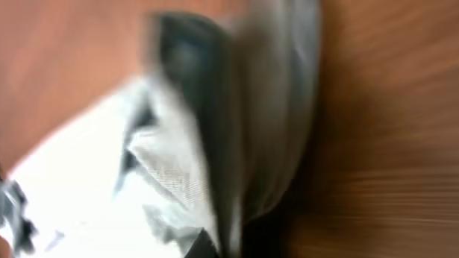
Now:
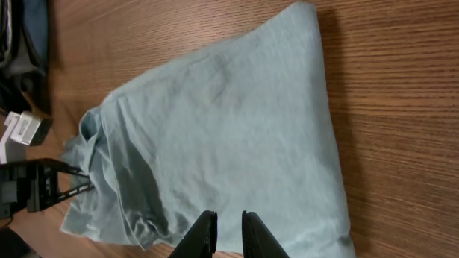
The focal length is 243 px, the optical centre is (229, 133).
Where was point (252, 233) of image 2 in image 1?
on the gripper
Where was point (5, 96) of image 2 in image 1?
out of view
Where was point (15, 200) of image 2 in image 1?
out of view
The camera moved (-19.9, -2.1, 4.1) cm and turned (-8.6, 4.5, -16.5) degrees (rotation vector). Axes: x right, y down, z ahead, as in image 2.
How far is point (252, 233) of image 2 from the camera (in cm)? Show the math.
In image 1: it moves with the camera, so can't triangulate
Estimated depth ≈ 7.2 cm
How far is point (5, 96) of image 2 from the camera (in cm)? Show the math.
In image 1: out of view, so can't triangulate
Estimated depth ≈ 37.5 cm
